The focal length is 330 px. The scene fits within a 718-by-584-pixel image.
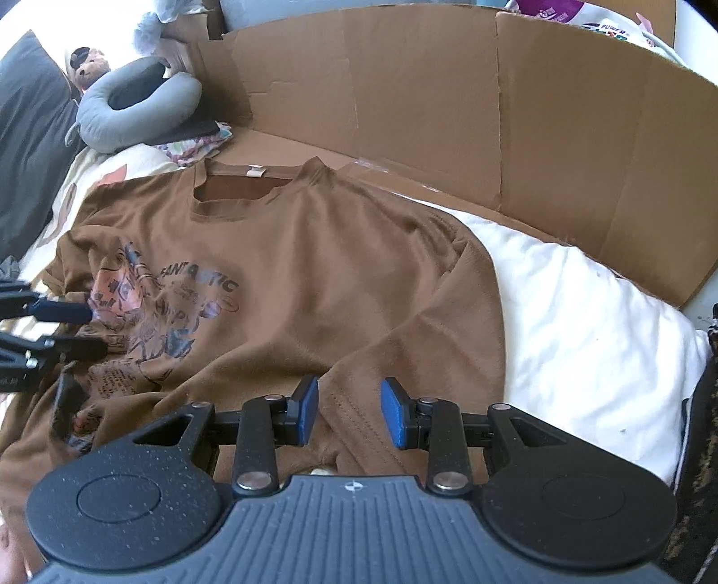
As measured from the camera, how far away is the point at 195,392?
8.59 inches

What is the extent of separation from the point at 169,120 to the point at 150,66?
0.207m

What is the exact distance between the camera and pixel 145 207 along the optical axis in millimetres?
390

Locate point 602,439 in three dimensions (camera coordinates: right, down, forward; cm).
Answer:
(16.5, 8.9, 16.6)

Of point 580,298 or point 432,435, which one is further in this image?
point 580,298

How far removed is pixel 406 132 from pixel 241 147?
345 mm

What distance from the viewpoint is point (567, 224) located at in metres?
0.270

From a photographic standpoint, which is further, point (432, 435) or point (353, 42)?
point (353, 42)

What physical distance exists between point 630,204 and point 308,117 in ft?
1.481

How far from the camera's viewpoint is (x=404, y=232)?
298 millimetres

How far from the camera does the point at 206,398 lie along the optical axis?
0.710ft

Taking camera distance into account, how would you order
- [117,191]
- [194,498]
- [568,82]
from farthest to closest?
[117,191] > [568,82] > [194,498]

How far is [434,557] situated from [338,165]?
468 mm

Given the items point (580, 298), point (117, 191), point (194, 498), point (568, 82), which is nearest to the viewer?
point (194, 498)

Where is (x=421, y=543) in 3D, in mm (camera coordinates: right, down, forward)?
(10, 36, 41)

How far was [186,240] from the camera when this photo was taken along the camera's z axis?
0.338 meters

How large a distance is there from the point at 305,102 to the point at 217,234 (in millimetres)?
261

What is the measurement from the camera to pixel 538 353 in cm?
21.4

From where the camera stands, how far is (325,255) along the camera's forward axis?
0.295 meters

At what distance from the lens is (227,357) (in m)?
0.225

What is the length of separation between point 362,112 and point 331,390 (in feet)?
1.135

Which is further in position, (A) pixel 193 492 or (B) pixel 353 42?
(B) pixel 353 42

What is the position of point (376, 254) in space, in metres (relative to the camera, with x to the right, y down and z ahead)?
(0.017, -0.045, 0.287)
